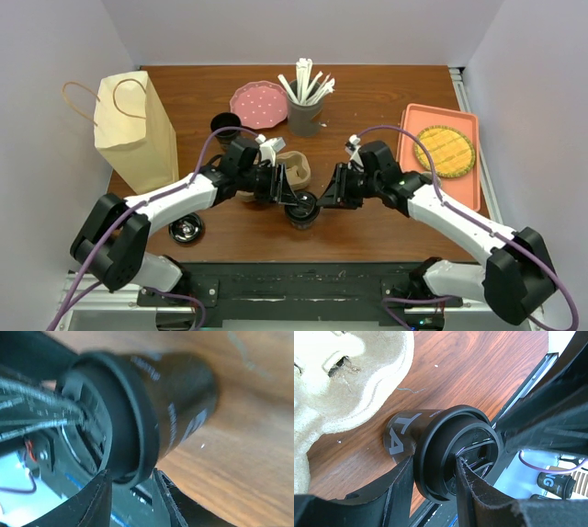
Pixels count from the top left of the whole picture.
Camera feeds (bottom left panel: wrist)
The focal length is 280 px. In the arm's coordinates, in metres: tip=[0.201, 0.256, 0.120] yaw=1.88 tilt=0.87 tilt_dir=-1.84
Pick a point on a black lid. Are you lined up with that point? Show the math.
Black lid: pixel (138, 425)
Where the gripper would land if lowered vertically: (142, 468)
Error right in the picture ≈ -0.002 m
Error up in the picture ≈ 0.025 m
Picture right, in the arm's axes = (cos(yaw), sin(yaw)) = (cos(1.88), sin(1.88)) = (-0.304, 0.953)
Picture up, in the arm's axes = (-sin(yaw), cos(yaw)) = (-0.953, -0.304)
Move = error right × picture right + error up × picture up = -0.002 × (-0.304, 0.953) + 0.025 × (-0.953, -0.304) = (-0.023, -0.010) m
Goal = tip + move = (0.201, 0.256) + (-0.023, -0.010) = (0.178, 0.246) m
Distance to move = √((-0.023)² + (-0.010)²) = 0.025 m
Lined up (within 0.02 m)? 0.025 ≥ 0.02, so no
